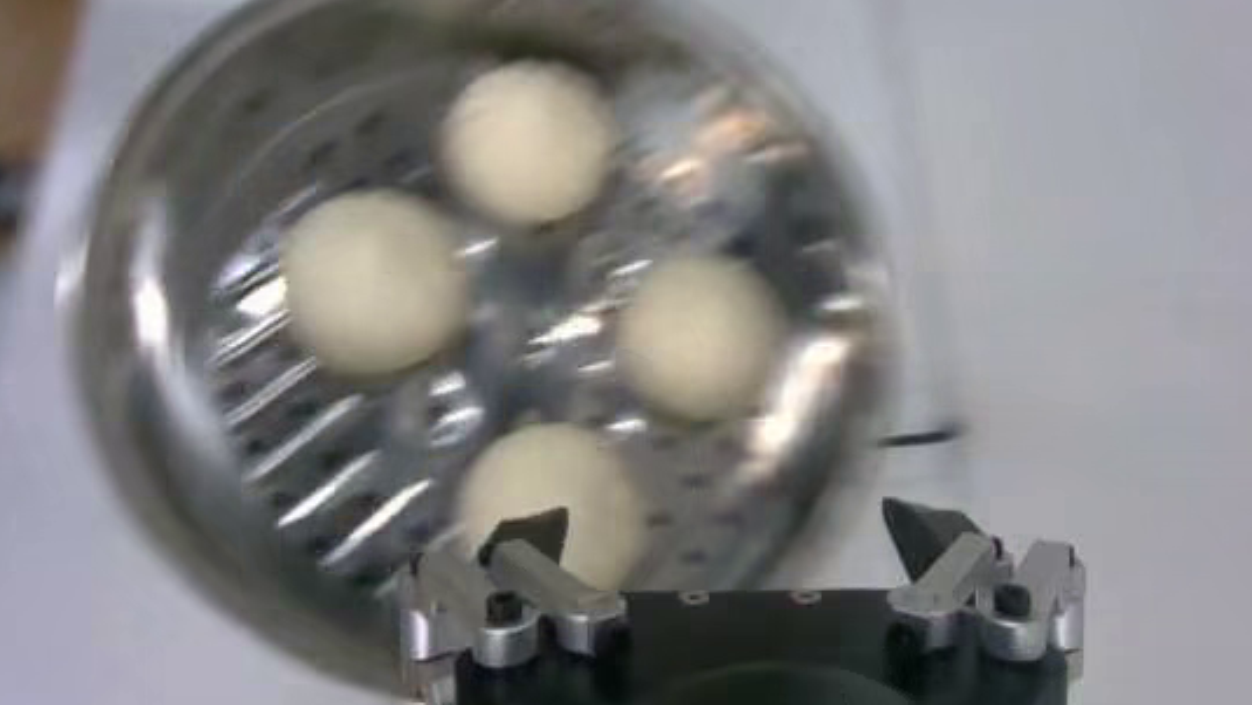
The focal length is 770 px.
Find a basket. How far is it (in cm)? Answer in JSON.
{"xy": [148, 380], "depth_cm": 27.4}
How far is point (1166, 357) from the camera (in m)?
0.628
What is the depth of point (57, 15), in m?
1.193
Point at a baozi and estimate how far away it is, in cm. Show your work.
Position in the image: (375, 279)
Opposite edges: (355, 195), (393, 369)
Apparent span = √((393 − 355)² + (369 − 195)²) = 178 px
Real span ≈ 7.0 cm
Depth = focal length × real span ÷ apparent span = 770 × 7.0 ÷ 178 = 30.3 cm
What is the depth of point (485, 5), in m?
0.342
